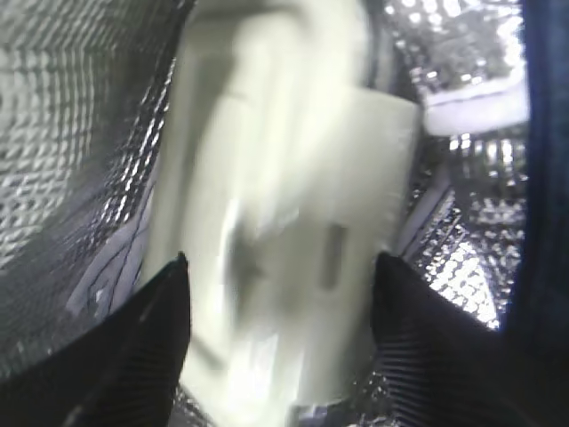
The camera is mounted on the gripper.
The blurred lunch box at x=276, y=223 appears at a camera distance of 11.6 cm.
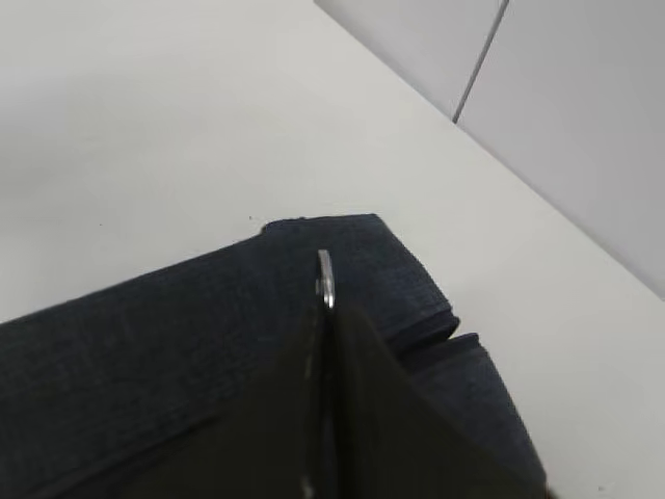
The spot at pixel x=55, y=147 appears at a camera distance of 45.4 cm.
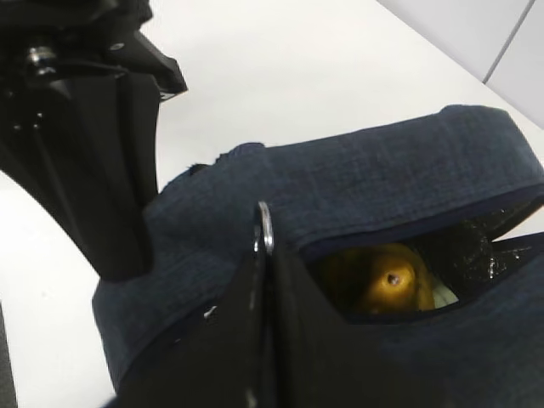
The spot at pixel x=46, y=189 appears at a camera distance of 14.6 cm.
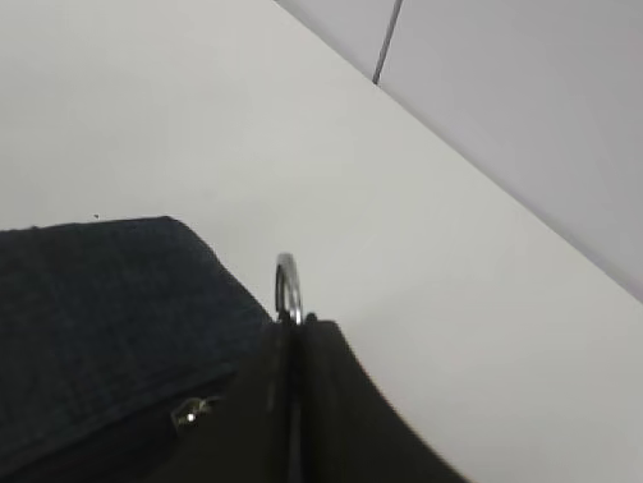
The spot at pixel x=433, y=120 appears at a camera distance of 49.2 cm.
